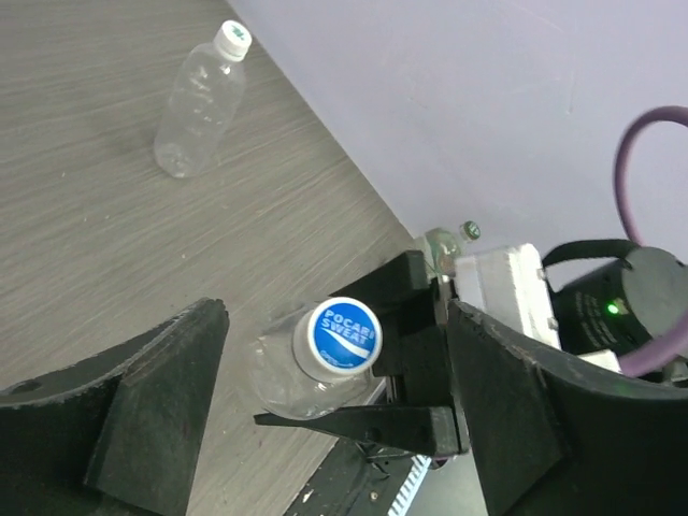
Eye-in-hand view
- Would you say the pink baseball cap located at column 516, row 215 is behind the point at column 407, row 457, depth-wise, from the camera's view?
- I don't see any pink baseball cap in this image.
- Give me the depth of the blue-and-white cap located at column 344, row 333.
- About 6.1 inches.
- camera to the point at column 568, row 182 distance pls
- About 24.8 inches.
